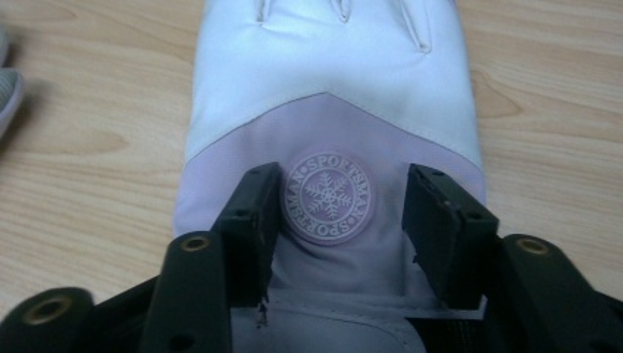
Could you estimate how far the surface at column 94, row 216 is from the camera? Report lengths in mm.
Approx. 130 millimetres
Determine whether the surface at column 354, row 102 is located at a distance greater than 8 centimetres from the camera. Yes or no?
Yes
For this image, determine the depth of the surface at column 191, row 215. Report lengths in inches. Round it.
Approx. 4 inches
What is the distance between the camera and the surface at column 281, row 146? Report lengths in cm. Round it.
Approx. 9 centimetres
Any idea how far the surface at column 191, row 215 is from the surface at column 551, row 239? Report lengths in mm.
Approx. 129 millimetres
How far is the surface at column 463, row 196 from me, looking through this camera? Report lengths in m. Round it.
Approx. 0.07 metres
